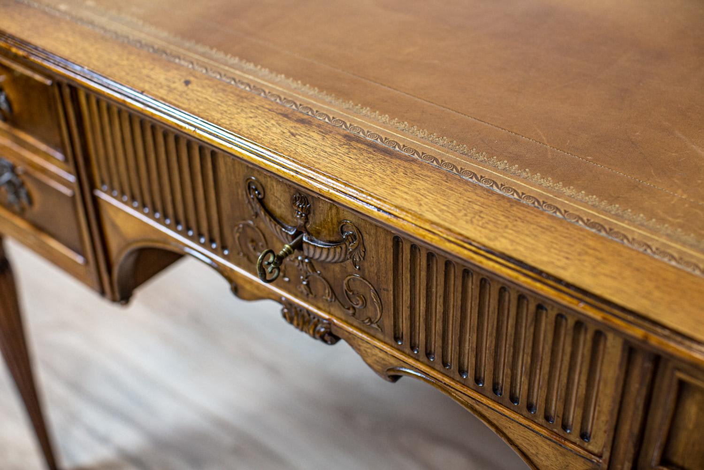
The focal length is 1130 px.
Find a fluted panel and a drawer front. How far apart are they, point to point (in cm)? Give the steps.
Fluted panel: at (503, 341), depth ≈ 90.5 cm
Drawer front: at (363, 275), depth ≈ 96.0 cm
Difference in the image plane ≈ 12.3 cm
Depth difference = 96.0 − 90.5 = 5.5 cm
Distance = √(difference in the image plane² + depth difference²) = √(12.3² + 5.5²) = 13.5 cm
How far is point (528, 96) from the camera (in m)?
0.99
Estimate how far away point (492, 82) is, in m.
1.01
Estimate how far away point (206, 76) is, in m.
1.03
